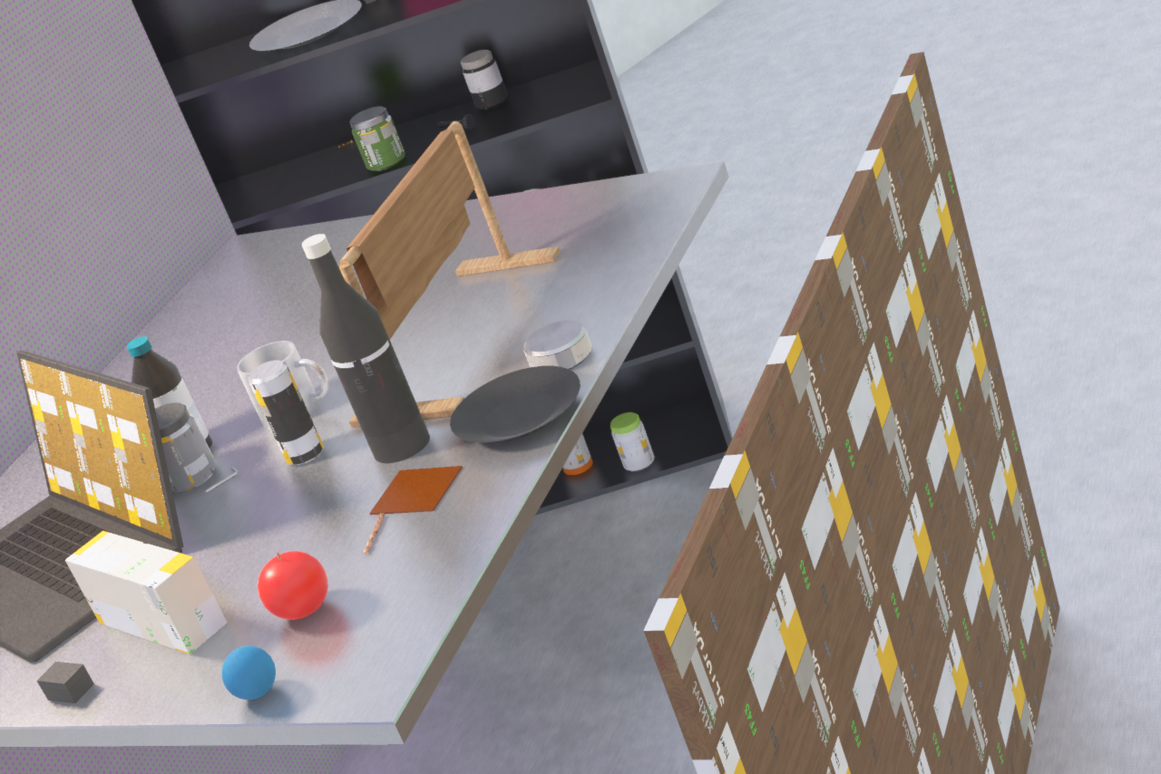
Measured from the camera, the block at (65,682) is 6.9 feet away.
Relative to the camera, the bottle at (365,362) sits at a depth of 7.5 feet.
Of the spot at (373,120) and the tile at (416,490), the more distant from the viewpoint is the spot at (373,120).
Taking the jar at (184,448) as the reference, the spot at (687,319) is farther away by 4.2 feet.
The depth at the spot at (81,415) is 7.9 feet.
Measured point to point, the tile at (416,490) and the block at (65,682) are 1.5 feet apart.
